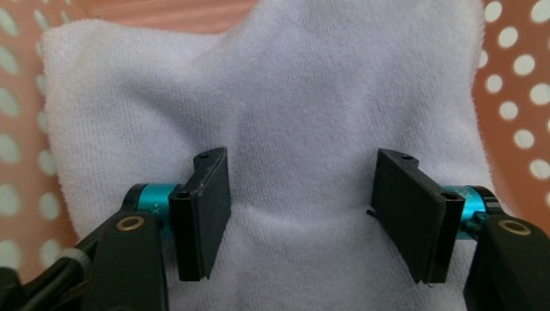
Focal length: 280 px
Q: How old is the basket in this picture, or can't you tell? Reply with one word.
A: Unknown
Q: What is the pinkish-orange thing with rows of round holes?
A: A plastic basket
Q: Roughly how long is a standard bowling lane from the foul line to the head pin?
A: It is about 18 metres, or 60 feet, long.
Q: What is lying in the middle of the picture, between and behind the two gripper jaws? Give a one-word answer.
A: Cloth
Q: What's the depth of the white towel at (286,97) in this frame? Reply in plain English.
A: Depth: 108 millimetres.
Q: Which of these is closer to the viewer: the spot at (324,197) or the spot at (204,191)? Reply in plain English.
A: The spot at (204,191).
